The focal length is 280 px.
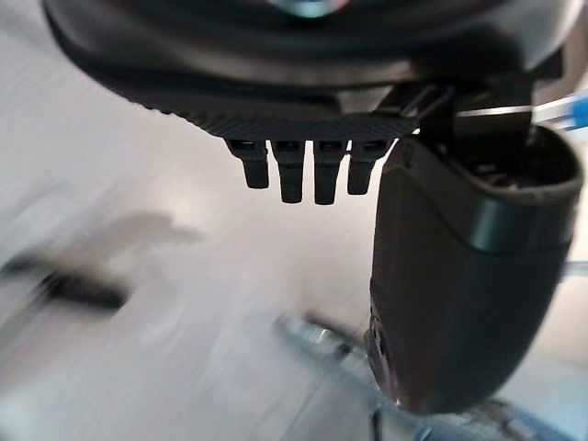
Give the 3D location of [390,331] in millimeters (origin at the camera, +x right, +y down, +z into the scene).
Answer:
(24, 29, 82)

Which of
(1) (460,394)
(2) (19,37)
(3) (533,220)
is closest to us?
(3) (533,220)

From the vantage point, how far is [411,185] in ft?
0.215

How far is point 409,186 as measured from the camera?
0.218 ft

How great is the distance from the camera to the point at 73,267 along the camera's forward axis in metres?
0.139

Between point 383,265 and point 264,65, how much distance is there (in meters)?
0.061

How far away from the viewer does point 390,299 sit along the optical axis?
8.1cm

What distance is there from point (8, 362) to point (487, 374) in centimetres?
19.2

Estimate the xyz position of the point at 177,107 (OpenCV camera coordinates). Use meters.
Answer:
(-0.028, -0.027, 0.061)

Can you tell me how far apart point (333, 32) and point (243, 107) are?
0.024 metres

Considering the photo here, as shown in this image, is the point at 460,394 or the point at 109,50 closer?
the point at 109,50

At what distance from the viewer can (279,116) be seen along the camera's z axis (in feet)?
0.208

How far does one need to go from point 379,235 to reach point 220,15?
6.6cm

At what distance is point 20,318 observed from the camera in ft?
0.423

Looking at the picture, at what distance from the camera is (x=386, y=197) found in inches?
3.09

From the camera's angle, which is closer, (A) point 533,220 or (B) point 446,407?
(A) point 533,220

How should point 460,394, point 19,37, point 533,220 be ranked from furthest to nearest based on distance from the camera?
point 19,37, point 460,394, point 533,220

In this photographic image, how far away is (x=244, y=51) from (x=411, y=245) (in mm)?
54

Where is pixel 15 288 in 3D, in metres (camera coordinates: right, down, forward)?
(-0.138, 0.027, 0.129)

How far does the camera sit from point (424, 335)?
6.9 centimetres

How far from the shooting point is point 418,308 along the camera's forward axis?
6.9cm

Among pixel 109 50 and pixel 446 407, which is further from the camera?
pixel 446 407
